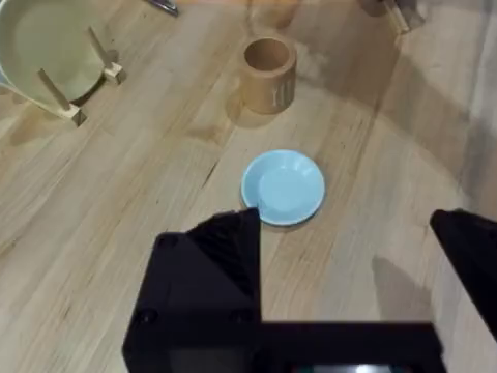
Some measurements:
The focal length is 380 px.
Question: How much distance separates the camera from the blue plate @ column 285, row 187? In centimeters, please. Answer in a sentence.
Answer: Seen from the camera, the blue plate @ column 285, row 187 lies at a depth of 36.3cm.

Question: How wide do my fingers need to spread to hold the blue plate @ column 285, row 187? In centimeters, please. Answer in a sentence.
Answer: A grasp on the blue plate @ column 285, row 187 requires a jaw opening of about 7.9cm.

